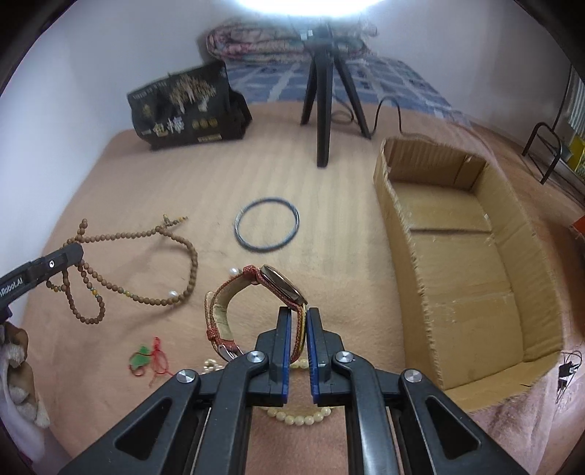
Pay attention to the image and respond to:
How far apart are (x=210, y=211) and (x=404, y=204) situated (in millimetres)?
228

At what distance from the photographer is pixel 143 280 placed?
8.42 inches

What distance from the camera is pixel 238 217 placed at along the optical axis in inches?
9.68

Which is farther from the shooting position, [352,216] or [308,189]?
[308,189]

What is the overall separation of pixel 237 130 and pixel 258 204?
17.5 cm

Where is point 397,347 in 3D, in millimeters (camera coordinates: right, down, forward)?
(87, 79, 163)

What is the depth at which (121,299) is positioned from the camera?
202 mm

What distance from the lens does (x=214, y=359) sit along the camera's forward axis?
6.66 inches

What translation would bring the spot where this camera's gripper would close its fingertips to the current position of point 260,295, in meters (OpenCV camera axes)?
(-0.031, 0.001, 0.068)

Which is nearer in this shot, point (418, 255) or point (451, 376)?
point (451, 376)

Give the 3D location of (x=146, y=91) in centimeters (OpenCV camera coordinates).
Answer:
(-27.1, -29.7, 26.1)

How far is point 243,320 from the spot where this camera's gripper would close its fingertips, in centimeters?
7.6

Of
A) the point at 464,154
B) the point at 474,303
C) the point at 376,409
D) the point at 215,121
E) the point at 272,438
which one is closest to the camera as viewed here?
the point at 376,409

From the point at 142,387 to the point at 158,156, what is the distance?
393 mm

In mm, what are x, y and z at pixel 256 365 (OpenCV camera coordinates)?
(-13, 38, 69)

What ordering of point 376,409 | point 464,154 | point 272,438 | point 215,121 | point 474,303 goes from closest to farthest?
1. point 376,409
2. point 272,438
3. point 474,303
4. point 464,154
5. point 215,121

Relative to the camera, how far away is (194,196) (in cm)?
27.4

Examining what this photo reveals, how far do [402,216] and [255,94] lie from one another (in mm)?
551

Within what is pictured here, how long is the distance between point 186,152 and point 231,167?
0.411 ft

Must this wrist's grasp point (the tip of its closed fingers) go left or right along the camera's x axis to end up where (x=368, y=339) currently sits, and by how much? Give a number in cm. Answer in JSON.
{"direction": "right", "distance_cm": 6.0}

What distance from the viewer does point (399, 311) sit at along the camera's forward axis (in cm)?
17.8

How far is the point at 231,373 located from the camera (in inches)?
2.49

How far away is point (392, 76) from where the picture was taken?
61.0 cm

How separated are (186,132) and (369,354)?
0.432 metres

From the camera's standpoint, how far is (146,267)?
0.222 meters

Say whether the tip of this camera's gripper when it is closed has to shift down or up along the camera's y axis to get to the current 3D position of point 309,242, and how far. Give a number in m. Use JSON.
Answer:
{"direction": "up", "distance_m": 0.047}
